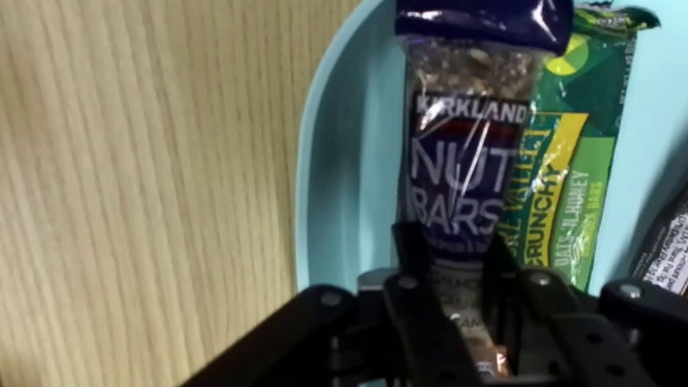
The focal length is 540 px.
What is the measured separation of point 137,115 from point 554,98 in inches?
5.24

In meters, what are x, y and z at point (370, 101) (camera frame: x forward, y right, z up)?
(0.178, 0.009, 0.030)

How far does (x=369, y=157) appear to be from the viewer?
7.26 inches

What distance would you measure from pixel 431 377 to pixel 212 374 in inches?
1.50

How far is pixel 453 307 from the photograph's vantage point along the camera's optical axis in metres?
0.153

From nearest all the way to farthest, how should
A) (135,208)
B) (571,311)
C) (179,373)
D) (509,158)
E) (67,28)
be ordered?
(571,311)
(509,158)
(67,28)
(135,208)
(179,373)

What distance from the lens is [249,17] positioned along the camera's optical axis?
0.170m

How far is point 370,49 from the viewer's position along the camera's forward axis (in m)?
0.167

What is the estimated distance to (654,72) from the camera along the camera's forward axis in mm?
182

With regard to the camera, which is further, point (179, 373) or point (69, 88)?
point (179, 373)

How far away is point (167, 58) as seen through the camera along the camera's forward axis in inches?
6.77

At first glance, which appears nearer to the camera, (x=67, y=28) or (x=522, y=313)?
(x=522, y=313)

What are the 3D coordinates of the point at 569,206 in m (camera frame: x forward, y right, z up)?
(0.178, 0.075, -0.004)

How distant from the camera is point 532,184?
175 millimetres

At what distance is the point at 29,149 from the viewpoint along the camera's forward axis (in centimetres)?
17.8

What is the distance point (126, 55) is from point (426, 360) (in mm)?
136

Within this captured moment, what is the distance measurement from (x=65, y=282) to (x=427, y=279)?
0.460 ft
